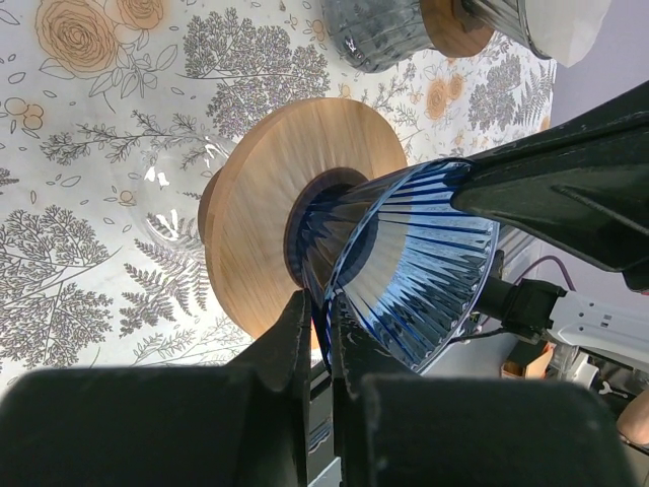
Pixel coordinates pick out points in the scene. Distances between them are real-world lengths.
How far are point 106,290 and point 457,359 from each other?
2.024 feet

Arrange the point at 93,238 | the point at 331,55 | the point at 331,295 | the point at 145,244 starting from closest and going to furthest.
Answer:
the point at 331,295, the point at 93,238, the point at 145,244, the point at 331,55

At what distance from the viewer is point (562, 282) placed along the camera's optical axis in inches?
34.22

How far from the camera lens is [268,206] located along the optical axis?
15.5 cm

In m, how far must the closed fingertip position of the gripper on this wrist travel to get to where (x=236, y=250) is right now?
0.037

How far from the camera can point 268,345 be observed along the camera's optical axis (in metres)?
0.090

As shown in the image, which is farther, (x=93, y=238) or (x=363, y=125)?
(x=93, y=238)

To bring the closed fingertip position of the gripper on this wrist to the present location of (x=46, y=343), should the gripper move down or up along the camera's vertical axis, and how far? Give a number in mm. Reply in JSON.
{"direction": "down", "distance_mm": 41}

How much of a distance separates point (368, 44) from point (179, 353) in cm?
28.7

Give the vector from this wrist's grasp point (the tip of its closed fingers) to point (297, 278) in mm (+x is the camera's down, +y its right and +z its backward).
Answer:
(-6, -10, -22)

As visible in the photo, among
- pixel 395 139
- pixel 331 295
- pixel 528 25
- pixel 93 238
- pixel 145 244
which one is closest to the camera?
pixel 331 295

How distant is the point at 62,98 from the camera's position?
218mm

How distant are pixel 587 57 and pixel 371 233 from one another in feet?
2.305

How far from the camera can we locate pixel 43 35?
0.206 meters

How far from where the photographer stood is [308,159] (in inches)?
6.39

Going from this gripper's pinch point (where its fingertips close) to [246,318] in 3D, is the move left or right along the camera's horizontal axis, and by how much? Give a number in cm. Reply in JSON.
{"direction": "left", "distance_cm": 3.1}

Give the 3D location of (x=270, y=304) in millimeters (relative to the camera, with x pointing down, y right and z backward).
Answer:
(25, -24, -169)

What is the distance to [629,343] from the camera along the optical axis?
45.8 centimetres

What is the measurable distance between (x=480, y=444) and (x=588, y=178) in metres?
0.131

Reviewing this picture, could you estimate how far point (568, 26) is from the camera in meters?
0.214

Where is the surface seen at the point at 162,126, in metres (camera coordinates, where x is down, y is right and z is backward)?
(-0.080, -0.108, -0.259)

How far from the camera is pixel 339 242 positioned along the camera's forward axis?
134mm

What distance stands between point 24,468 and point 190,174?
27.2 centimetres

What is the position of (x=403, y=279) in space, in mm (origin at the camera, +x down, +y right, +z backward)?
(16, 39, -201)

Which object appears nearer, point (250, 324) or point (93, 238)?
point (250, 324)

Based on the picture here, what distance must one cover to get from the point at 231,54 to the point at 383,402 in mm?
297

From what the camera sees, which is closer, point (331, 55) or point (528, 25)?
point (528, 25)
